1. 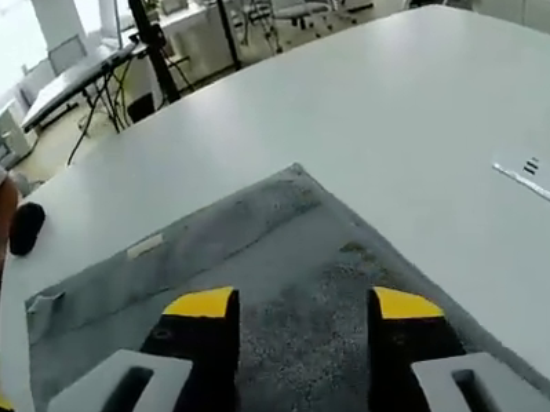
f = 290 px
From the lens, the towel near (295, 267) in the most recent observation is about 210 mm away.
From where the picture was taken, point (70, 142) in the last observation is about 2587 mm away.
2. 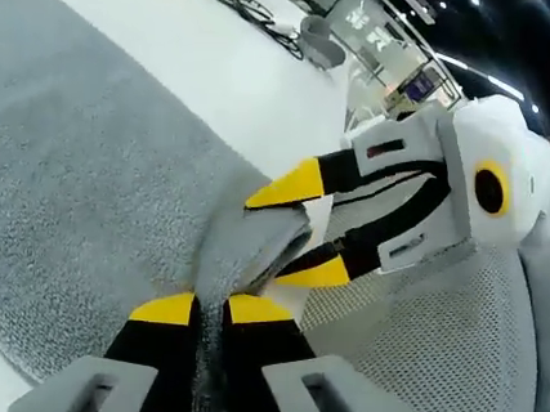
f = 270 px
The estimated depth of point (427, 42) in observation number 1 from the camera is 431 mm.
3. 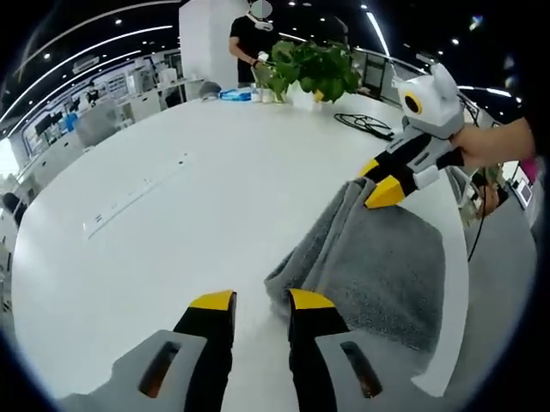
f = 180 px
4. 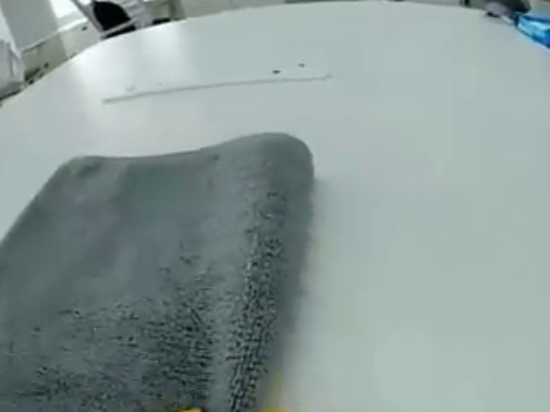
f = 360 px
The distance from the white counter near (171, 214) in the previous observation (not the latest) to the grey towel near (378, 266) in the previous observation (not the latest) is 265 mm.
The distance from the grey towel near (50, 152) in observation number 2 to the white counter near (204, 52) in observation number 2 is 245 mm.
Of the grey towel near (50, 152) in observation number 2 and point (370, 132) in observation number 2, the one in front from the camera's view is the grey towel near (50, 152) in observation number 2.
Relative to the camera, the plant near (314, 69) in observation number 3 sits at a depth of 451 mm.
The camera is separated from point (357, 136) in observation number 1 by 293 mm.
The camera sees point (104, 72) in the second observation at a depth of 147 mm.
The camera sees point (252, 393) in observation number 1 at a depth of 154 mm.
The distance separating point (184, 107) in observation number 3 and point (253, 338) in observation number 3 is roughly 875 mm.
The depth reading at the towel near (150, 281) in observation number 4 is 155 mm.
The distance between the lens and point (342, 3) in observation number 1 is 2871 mm.
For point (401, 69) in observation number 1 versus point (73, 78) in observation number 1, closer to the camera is point (401, 69) in observation number 1.
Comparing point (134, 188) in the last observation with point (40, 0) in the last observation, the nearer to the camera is point (134, 188) in the last observation.
